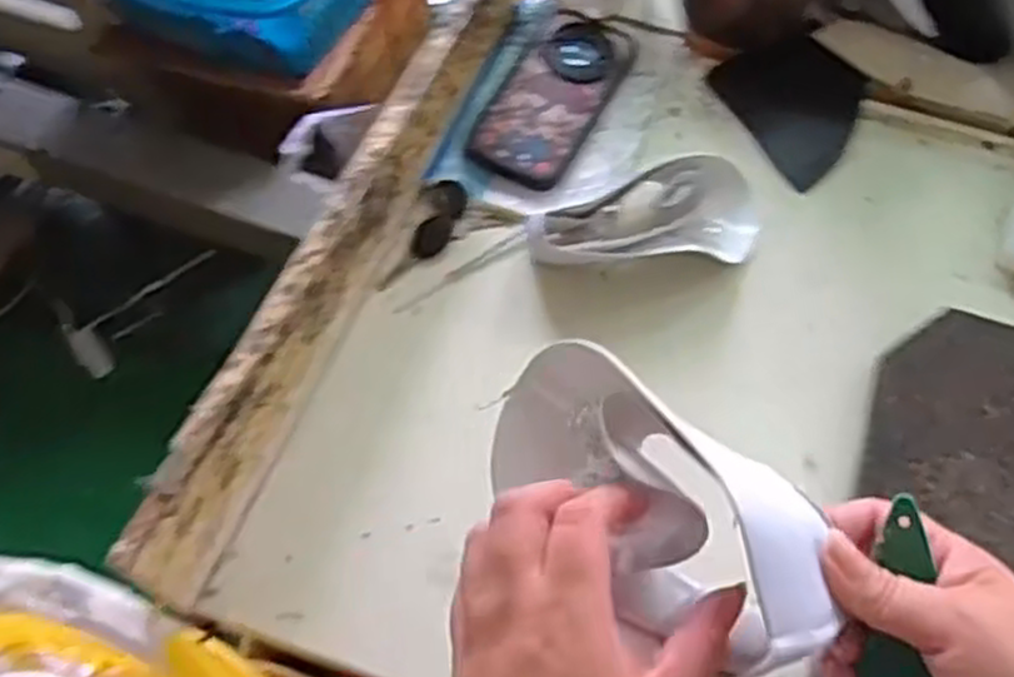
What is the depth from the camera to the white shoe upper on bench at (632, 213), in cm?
70.1
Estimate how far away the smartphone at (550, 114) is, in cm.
76.8
